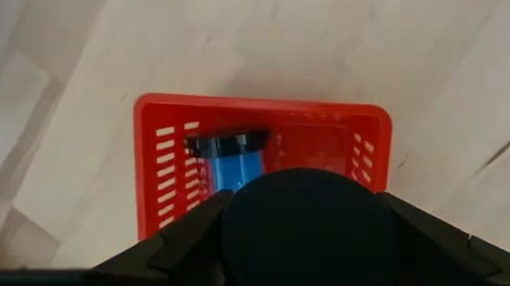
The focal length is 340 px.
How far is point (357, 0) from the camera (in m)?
0.18
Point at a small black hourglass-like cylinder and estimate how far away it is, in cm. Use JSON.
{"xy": [310, 248], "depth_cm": 8.1}
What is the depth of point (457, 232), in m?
0.08
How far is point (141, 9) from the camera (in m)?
0.20
